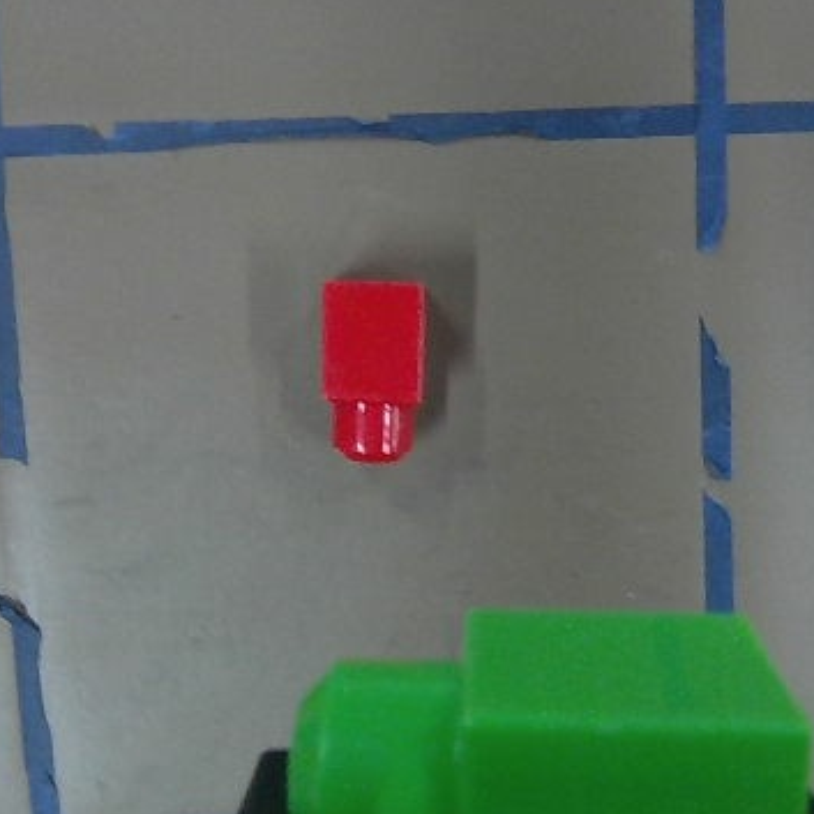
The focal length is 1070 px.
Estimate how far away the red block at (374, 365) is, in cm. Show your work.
Physical span ≈ 5.6 cm
Opposite edges: (374, 282), (374, 462)
Apparent span = 462 - 282 = 180 px
Depth = focal length × physical span / apparent span = 1070 × 5.6 / 180 = 33.3 cm
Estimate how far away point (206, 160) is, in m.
0.350
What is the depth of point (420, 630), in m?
0.370
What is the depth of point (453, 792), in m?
0.125
